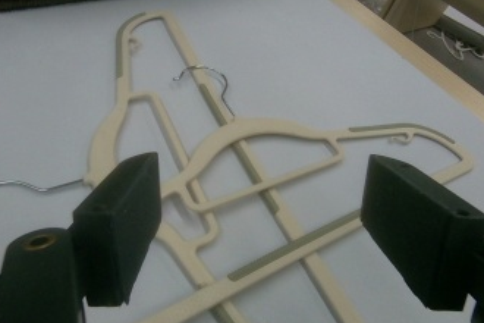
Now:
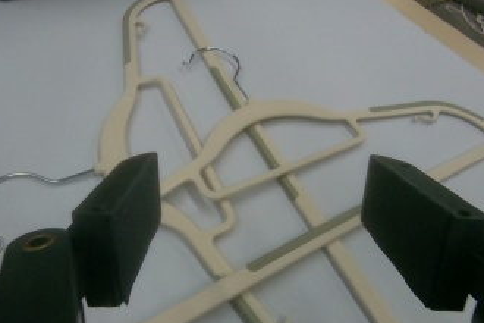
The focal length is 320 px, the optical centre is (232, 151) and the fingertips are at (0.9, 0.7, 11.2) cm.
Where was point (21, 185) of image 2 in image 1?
[9, 193]
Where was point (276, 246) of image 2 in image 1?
[256, 257]
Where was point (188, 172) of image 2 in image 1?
[174, 184]
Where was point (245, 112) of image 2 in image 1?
[231, 128]
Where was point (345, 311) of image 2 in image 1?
[320, 321]
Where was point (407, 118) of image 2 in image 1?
[383, 138]
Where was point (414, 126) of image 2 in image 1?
[390, 147]
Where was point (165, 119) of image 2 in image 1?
[153, 133]
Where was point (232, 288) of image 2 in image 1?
[213, 297]
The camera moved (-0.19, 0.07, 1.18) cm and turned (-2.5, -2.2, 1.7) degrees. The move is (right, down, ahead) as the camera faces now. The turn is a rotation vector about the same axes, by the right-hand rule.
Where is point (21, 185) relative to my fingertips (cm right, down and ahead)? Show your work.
In image 1: (9, 193)
Lens distortion: small
With the camera's turn undone = (9, 193) rotated by (2.5, 2.2, -1.7) degrees = (29, 184)
Parallax in x = 29 - 21 = 8 px, too small to triangulate
Depth by eye ≈ 21.4 cm
Right of the camera ≈ -14.3 cm
Down from the camera ≈ 2.3 cm
Offset = (right, down, depth) - fingertips = (-14.3, 2.3, 21.4) - (0.9, 0.7, 11.2) = (-15.2, 1.6, 10.2) cm
Would closing now pinch that exact spot? no
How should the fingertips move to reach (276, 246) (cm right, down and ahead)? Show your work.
In image 1: (256, 257)
Lens distortion: small
With the camera's turn undone = (256, 257) rotated by (2.5, 2.2, -1.7) degrees = (271, 241)
Parallax in x = 271 - 276 = -5 px, too small to triangulate
Depth by eye ≈ 21.1 cm
Right of the camera = (x - centre x) · depth / focal length = (276 - 232) · 21.1 / 320 = 2.9 cm
Down from the camera = (y - centre y) · depth / focal length = (246 - 151) · 21.1 / 320 = 6.3 cm
Offset = (right, down, depth) - fingertips = (2.9, 6.3, 21.1) - (0.9, 0.7, 11.2) = (2.0, 5.6, 9.9) cm
Would closing now pinch that exact spot? no
